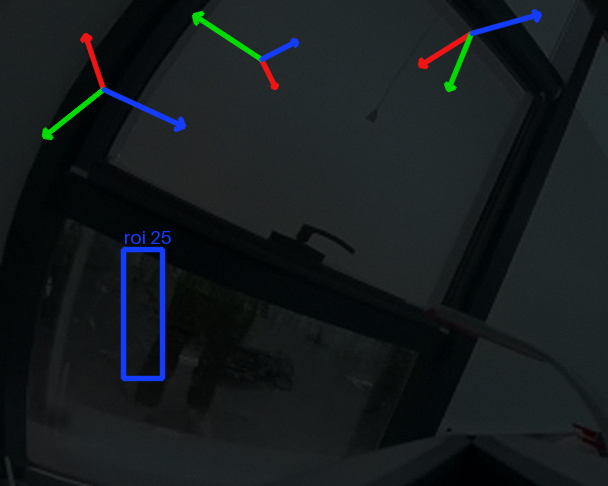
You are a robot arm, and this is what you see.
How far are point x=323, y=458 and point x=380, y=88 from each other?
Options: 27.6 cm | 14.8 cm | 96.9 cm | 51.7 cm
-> 96.9 cm
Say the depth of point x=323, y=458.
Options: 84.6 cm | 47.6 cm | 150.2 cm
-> 84.6 cm
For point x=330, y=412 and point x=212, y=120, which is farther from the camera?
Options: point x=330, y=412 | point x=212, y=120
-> point x=330, y=412
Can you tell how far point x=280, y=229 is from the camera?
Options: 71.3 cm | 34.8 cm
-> 71.3 cm
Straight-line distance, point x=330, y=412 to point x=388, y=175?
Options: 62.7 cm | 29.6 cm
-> 62.7 cm
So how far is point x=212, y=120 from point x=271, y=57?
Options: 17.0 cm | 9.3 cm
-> 17.0 cm
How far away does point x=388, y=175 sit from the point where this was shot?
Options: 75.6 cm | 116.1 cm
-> 75.6 cm
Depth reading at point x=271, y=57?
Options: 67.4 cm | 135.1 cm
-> 67.4 cm
